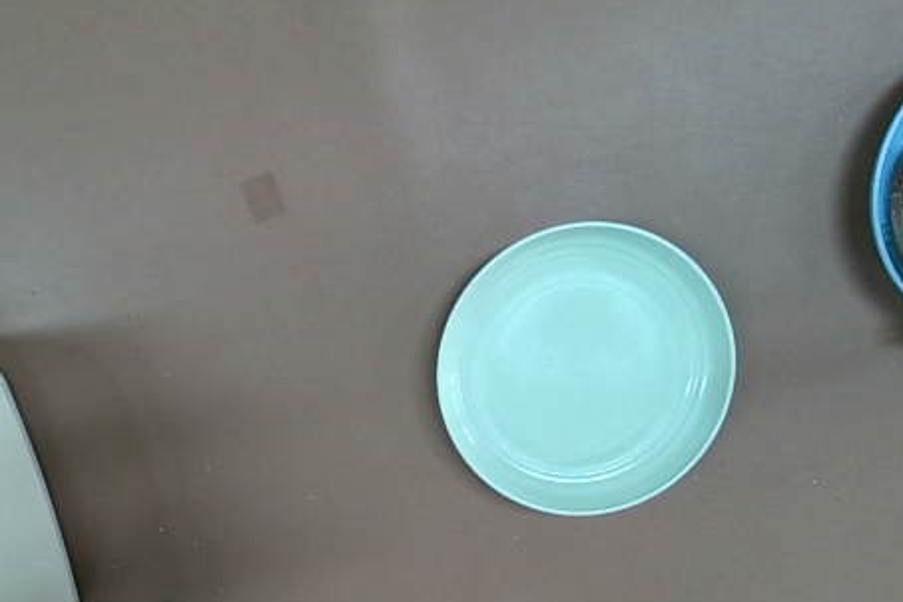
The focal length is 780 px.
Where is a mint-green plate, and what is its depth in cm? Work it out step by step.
Location: (587, 347)
Edge pixels: (479, 475), (693, 261)
Size in pixels = sqrt((693 - 479)^2 + (475 - 261)^2) = 303 px
Real size ≈ 19.9 cm
Distance = focal length * real size / size in pixels = 780 * 19.9 / 303 = 51.2 cm
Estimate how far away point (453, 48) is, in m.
0.501
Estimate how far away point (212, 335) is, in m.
0.543
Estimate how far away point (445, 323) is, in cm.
53.5
